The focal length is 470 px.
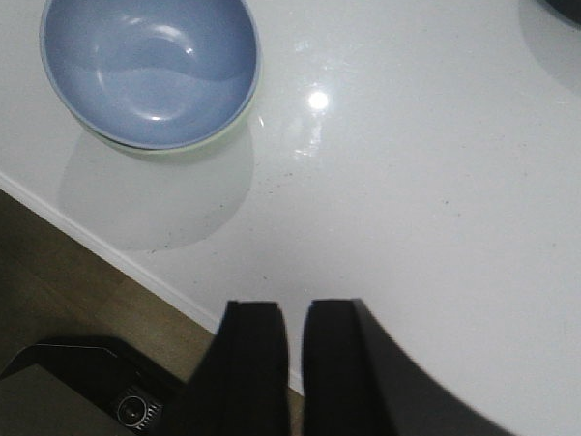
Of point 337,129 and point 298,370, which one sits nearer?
point 298,370

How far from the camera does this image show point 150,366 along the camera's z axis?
0.957 meters

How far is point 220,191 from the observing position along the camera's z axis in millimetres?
354

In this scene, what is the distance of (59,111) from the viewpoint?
0.371m

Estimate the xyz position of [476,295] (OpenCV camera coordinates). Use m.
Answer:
(0.129, 0.054, 0.337)

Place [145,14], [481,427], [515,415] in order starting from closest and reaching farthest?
1. [481,427]
2. [515,415]
3. [145,14]

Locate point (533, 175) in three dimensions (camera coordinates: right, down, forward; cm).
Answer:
(18.5, -3.3, 36.8)

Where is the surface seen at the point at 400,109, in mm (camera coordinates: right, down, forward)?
(89, -87, 383)

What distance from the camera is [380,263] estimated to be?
0.342m

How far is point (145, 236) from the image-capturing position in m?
0.341

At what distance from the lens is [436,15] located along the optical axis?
0.415m

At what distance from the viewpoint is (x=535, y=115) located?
38.6 cm

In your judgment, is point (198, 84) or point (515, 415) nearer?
point (515, 415)

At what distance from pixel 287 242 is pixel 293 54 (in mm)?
163

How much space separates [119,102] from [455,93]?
0.865ft

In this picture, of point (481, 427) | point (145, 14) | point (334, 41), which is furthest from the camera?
point (334, 41)

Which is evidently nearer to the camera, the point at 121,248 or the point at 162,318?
the point at 121,248

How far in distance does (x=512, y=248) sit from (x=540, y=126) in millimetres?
108

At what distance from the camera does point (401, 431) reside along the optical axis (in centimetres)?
7.2

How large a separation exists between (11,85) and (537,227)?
0.419 m

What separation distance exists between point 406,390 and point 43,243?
1.148 m

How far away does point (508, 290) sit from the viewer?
1.113 ft

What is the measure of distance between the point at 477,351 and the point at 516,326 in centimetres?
3.4
